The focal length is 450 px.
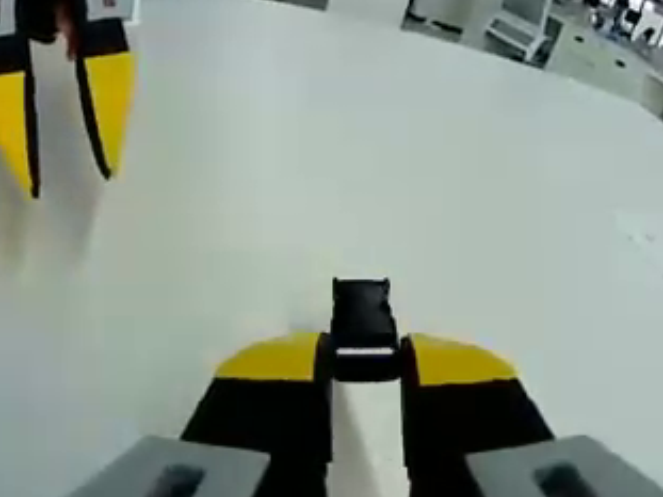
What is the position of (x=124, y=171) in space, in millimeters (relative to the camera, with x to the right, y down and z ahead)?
(-109, -35, 216)

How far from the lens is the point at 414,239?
248 millimetres

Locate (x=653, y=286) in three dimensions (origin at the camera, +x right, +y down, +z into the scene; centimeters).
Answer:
(23.9, 4.4, 27.8)

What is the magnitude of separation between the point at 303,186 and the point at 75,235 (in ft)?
0.428

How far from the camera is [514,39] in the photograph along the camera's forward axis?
2830 millimetres

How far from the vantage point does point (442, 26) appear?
4.242m

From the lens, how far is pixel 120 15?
0.164m

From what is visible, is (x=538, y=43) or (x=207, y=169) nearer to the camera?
(x=207, y=169)

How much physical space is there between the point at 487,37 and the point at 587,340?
11.594 feet

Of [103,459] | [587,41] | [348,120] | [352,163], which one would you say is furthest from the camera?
[587,41]

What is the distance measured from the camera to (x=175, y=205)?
8.31 inches

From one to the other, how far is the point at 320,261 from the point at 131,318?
0.306 feet

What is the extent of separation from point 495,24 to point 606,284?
11.037 ft

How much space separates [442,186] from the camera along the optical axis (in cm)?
30.3

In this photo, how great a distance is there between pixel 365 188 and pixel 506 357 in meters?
0.132

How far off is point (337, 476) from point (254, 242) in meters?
0.115

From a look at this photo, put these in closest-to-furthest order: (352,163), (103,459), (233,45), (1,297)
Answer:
1. (103,459)
2. (1,297)
3. (352,163)
4. (233,45)

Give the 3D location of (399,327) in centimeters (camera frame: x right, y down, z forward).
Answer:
(2.9, 3.6, 19.6)

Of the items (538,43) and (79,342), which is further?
(538,43)

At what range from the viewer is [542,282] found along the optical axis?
0.818 feet

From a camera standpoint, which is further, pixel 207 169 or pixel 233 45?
pixel 233 45

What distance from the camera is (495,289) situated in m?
0.234

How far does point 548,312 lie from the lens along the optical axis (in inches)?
9.06
